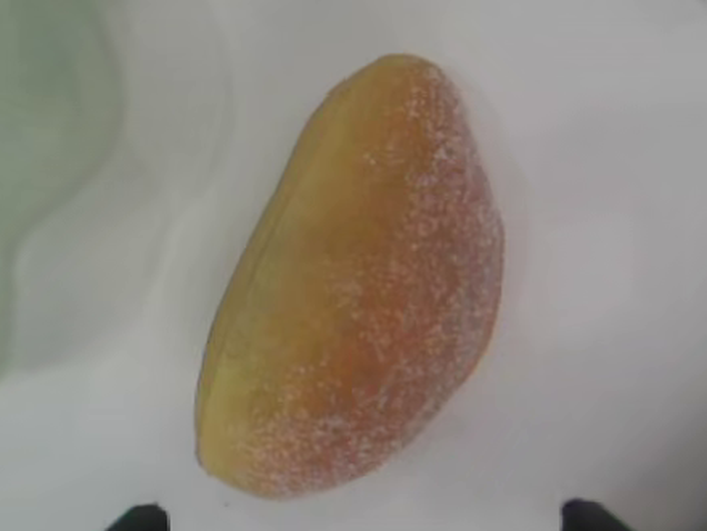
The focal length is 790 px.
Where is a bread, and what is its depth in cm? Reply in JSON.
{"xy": [362, 282], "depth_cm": 17.4}
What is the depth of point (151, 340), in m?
0.247
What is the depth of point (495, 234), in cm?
18.8
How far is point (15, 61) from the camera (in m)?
0.239
